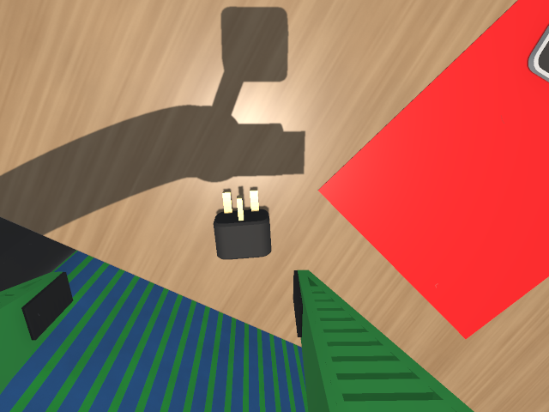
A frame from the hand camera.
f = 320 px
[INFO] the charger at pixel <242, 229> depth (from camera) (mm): 240
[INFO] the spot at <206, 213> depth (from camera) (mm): 267
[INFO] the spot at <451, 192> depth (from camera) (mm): 277
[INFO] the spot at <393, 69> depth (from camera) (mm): 242
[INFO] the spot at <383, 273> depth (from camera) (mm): 299
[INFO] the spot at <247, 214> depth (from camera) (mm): 257
